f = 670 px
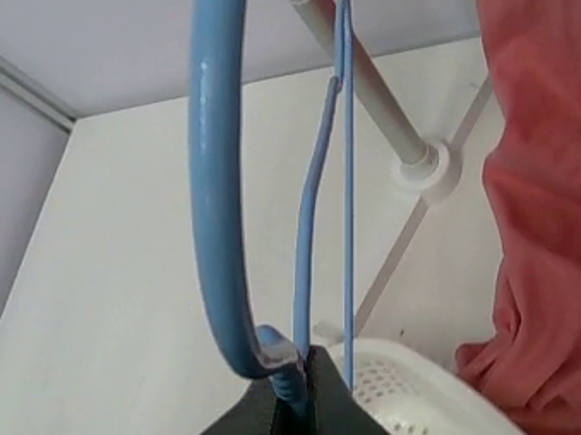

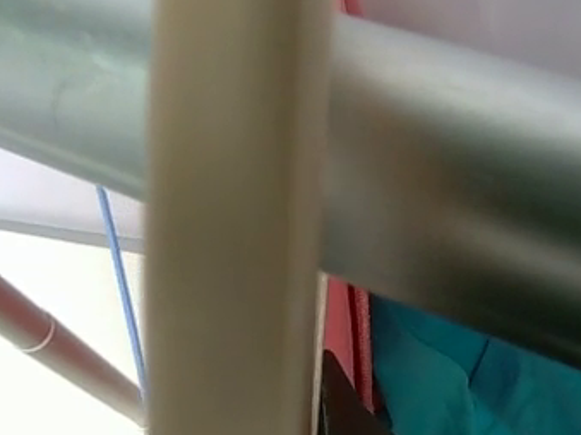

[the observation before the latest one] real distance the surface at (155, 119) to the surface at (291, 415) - 856 millimetres
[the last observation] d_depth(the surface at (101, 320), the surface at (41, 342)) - 295 millimetres
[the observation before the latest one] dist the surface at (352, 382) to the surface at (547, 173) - 208 millimetres
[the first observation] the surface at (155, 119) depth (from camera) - 928 millimetres
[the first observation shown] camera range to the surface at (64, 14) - 826 millimetres
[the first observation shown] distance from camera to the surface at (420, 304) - 566 millimetres
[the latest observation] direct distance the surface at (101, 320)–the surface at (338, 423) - 566 millimetres
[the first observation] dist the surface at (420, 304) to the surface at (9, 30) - 645 millimetres
